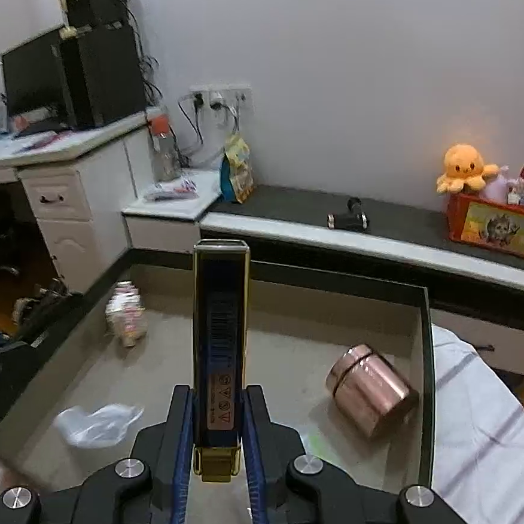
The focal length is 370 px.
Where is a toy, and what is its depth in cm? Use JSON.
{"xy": [126, 314], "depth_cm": 30.7}
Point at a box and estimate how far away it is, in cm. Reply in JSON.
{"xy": [425, 374], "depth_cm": 21.5}
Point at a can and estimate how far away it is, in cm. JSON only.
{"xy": [371, 389], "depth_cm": 21.5}
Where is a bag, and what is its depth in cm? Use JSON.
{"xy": [99, 425], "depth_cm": 21.6}
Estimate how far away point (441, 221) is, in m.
1.058
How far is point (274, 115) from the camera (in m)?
1.187
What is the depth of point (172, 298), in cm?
36.6
